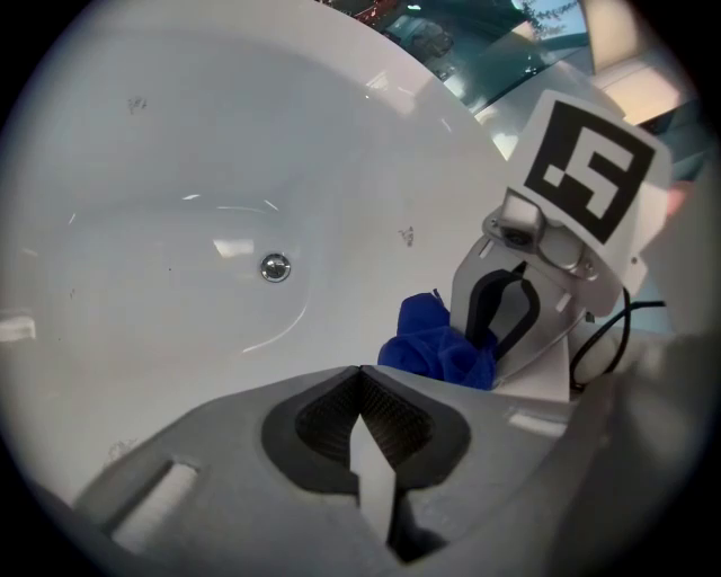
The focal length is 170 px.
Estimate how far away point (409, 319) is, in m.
0.170
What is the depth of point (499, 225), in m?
0.086
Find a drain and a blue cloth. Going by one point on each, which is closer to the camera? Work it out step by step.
Drain: at (275, 267), depth ≈ 35.8 cm
Blue cloth: at (441, 347), depth ≈ 12.2 cm
Compare the depths: 12.2 < 35.8
Answer: blue cloth
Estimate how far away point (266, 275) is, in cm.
34.6
